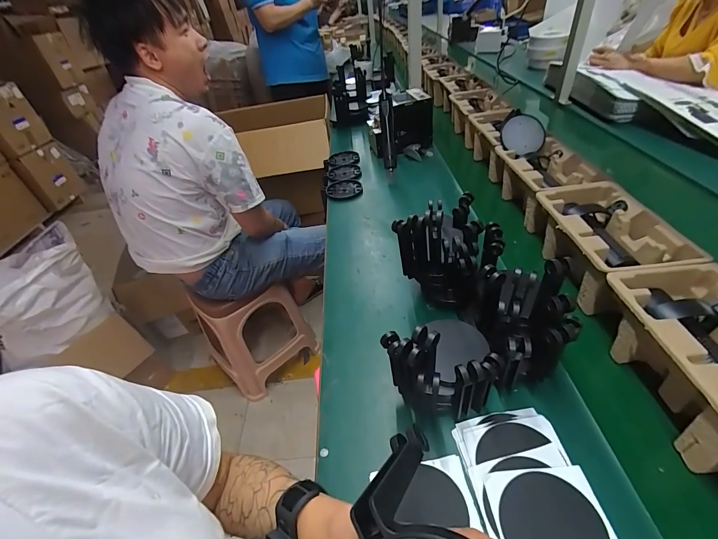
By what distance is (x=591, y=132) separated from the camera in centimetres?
125.5

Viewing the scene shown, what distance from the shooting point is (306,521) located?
28.1 centimetres

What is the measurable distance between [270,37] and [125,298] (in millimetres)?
1439

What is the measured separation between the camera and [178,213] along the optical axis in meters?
0.836

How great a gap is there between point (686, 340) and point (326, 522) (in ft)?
1.383

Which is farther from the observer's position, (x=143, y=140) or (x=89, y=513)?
(x=143, y=140)

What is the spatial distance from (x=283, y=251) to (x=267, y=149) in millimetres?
500

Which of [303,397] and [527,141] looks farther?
[303,397]

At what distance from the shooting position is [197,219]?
86.6 centimetres

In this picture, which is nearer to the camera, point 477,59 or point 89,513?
point 89,513

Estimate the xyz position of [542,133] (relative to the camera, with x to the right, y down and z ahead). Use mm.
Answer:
(427, -316, 776)

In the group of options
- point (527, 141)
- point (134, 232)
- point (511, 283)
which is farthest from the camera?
point (134, 232)

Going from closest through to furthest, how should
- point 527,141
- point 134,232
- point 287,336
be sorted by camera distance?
point 527,141 < point 134,232 < point 287,336

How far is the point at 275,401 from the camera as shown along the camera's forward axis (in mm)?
1277

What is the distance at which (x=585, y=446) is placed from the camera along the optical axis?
0.401 metres

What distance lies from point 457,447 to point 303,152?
113.5 centimetres

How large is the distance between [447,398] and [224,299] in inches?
33.06

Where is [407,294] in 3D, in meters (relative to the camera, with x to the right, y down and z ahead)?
(0.088, 0.045, 0.605)

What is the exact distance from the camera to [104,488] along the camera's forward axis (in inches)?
8.26

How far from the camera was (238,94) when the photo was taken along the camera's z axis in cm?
194.9

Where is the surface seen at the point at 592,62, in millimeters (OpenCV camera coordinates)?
(936, -827, 1338)

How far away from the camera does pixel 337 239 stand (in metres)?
0.797

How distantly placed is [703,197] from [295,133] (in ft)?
4.136
